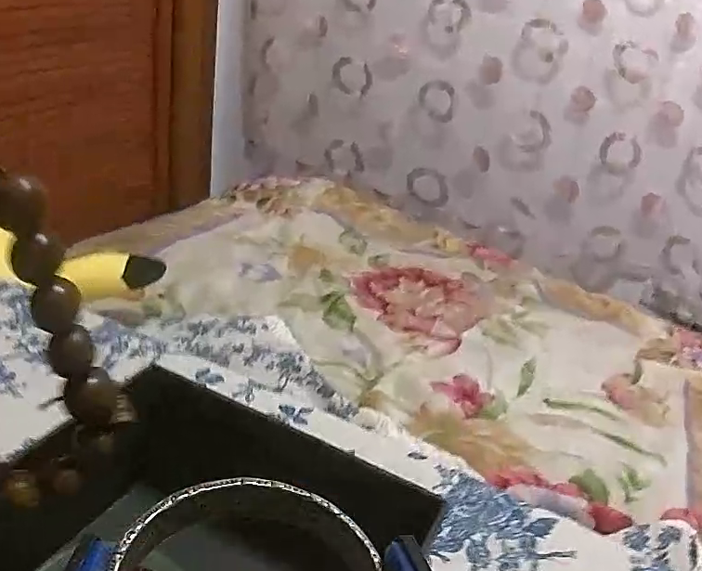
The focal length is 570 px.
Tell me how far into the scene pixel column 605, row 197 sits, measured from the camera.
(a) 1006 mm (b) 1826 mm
(b) 1826 mm
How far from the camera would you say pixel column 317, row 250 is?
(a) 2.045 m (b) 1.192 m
(b) 1.192 m
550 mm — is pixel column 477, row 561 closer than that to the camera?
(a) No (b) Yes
(b) Yes
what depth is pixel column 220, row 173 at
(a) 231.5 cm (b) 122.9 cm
(a) 231.5 cm
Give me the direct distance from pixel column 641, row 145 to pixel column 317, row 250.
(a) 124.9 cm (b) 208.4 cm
(a) 124.9 cm
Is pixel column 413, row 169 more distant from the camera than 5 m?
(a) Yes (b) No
(b) No
